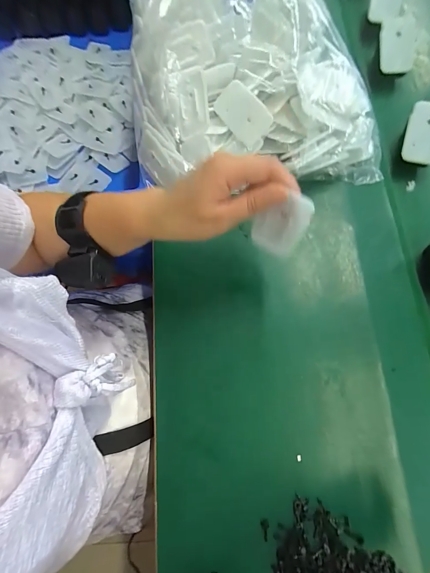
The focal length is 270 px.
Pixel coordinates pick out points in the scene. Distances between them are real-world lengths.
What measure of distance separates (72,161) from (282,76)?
0.40 meters

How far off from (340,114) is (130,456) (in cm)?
44.8

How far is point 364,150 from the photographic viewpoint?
0.33 m

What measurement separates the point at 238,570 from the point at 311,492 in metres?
0.10

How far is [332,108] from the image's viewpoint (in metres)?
0.31

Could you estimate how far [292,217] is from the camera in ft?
0.72

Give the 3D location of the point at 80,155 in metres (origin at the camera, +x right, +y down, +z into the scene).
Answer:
(-0.246, -0.237, 0.540)

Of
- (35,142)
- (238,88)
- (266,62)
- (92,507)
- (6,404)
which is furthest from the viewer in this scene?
(35,142)

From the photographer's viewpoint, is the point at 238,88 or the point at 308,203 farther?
the point at 238,88

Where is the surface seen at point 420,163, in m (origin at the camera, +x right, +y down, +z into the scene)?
(0.247, -0.144, 0.326)

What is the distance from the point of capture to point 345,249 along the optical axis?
31.4 cm

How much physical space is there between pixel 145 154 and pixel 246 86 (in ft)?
0.46

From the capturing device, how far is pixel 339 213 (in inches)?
13.07

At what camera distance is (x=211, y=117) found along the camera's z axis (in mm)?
364

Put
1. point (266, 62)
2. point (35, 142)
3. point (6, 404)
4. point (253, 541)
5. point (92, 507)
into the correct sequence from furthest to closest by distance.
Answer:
point (35, 142), point (266, 62), point (92, 507), point (253, 541), point (6, 404)

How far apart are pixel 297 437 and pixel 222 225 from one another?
22.7cm

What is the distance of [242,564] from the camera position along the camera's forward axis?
0.23m

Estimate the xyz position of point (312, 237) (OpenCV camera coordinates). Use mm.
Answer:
(119, -56, 325)

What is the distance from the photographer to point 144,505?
0.36 metres

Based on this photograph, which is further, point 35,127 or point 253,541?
point 35,127

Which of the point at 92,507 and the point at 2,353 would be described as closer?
the point at 2,353

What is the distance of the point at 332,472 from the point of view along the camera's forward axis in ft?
0.80

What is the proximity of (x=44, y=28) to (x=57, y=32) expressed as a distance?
0.04 metres
